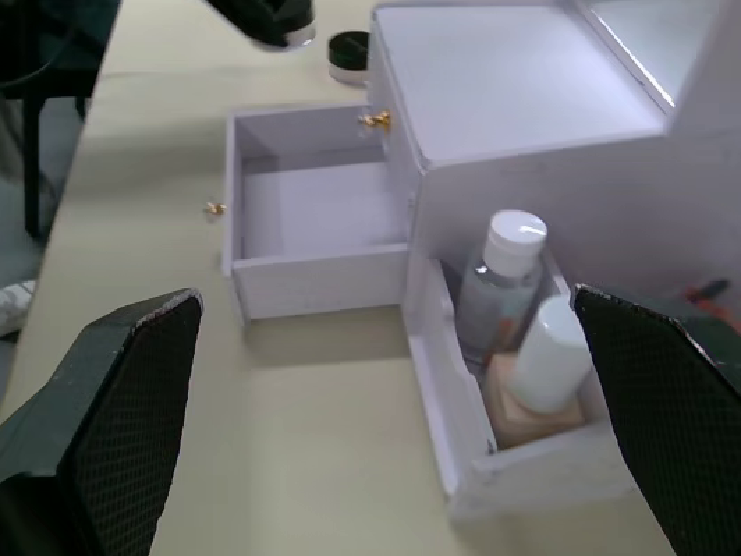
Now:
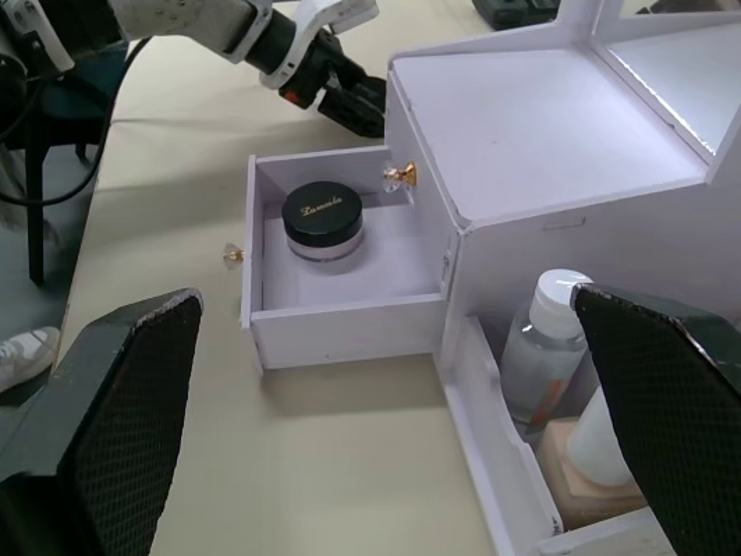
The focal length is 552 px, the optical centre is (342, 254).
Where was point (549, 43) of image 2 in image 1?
[532, 0]
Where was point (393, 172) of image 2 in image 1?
[368, 118]
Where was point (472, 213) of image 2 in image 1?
[435, 154]
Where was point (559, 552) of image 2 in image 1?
[490, 470]
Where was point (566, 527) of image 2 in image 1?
[499, 447]
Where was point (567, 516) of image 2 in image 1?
[503, 441]
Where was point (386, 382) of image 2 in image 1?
[352, 324]
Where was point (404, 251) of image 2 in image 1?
[379, 201]
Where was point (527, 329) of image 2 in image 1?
[482, 269]
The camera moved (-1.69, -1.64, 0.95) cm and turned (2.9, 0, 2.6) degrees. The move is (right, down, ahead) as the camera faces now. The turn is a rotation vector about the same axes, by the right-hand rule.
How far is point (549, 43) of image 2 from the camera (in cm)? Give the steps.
Same point in image 1: (532, 0)
Lens distortion: small
With the camera's turn undone = (532, 0) rotated by (-2.9, 0, -2.6) degrees = (517, 25)
Shift in x = 517 - 549 = -32 px
Pixels from centre = 517 - 342 = 175 px
Depth = (focal length * move right - pixels from centre * move ahead) / shift = (552 * (-1.69) - 175 * 0.95) / (-32) = (-932.88 - 166.25) / (-32) = -1099.13 / (-32) = 34.3 cm
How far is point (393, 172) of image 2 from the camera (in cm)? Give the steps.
Same point in image 1: (368, 118)
Lens distortion: small
With the camera's turn undone = (368, 118) rotated by (-2.9, 0, -2.6) degrees = (362, 146)
Shift in x = 362 - 393 = -31 px
Pixels from centre = 362 - 342 = 20 px
Depth = (focal length * move right - pixels from centre * move ahead) / shift = (552 * (-1.69) - 20 * 0.95) / (-31) = (-932.88 - 19) / (-31) = -951.88 / (-31) = 30.7 cm
